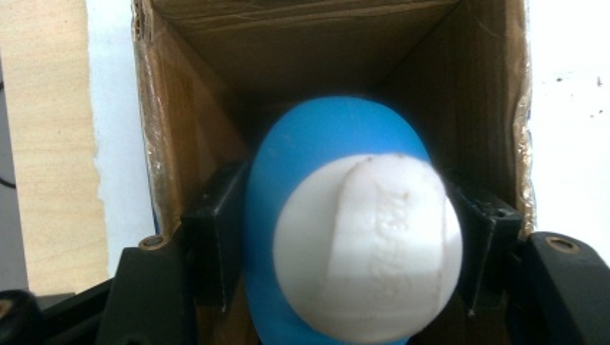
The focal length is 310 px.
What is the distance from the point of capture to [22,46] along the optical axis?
24.9cm

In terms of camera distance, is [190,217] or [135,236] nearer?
[190,217]

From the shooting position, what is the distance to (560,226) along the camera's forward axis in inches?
9.67

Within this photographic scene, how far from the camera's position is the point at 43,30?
249mm

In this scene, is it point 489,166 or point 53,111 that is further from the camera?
point 53,111

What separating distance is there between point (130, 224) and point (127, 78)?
4.57 inches

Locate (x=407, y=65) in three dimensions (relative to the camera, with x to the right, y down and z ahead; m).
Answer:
(0.047, -0.048, 0.141)

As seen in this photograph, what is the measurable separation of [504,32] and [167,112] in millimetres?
91

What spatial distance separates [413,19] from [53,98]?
278 millimetres

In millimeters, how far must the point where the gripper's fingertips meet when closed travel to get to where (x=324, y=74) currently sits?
70

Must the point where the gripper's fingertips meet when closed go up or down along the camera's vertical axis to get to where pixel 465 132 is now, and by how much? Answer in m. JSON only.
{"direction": "up", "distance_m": 0.019}

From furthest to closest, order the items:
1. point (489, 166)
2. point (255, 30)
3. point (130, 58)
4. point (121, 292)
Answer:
point (130, 58)
point (255, 30)
point (489, 166)
point (121, 292)

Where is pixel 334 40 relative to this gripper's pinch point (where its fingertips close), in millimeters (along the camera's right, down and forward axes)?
(1, -55, 2)

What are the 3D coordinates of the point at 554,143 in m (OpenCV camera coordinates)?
(0.199, -0.023, 0.245)

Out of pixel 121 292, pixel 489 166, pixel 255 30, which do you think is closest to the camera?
pixel 121 292

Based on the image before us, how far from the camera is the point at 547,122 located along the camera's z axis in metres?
0.245

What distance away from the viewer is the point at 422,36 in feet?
0.394

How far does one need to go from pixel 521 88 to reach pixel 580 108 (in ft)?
0.770

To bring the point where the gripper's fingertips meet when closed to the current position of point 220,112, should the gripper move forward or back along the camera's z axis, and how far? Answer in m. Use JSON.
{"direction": "forward", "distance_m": 0.026}

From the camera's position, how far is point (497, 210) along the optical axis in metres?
0.069

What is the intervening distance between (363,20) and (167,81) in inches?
2.50

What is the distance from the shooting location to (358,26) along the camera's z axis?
0.105 m

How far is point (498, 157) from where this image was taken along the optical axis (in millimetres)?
87

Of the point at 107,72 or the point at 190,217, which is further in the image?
the point at 107,72

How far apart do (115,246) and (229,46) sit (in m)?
0.211

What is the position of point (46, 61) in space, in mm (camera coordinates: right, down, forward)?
(-207, -89, 248)

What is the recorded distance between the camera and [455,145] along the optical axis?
0.332ft
